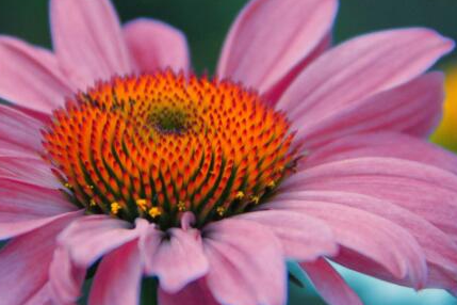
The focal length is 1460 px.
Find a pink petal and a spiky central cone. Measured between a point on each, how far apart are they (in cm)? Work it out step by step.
Pink petal: at (419, 198), depth ≈ 19.9 cm
Spiky central cone: at (169, 148), depth ≈ 20.7 cm
Offset across the image ≈ 3.5 cm
Depth offset = 20.7 - 19.9 = 0.8 cm
Total distance = √(offset across the image² + depth offset²) = √(3.5² + 0.8²) = 3.6 cm
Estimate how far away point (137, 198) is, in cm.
20.2
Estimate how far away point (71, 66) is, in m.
0.235
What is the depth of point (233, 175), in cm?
20.6
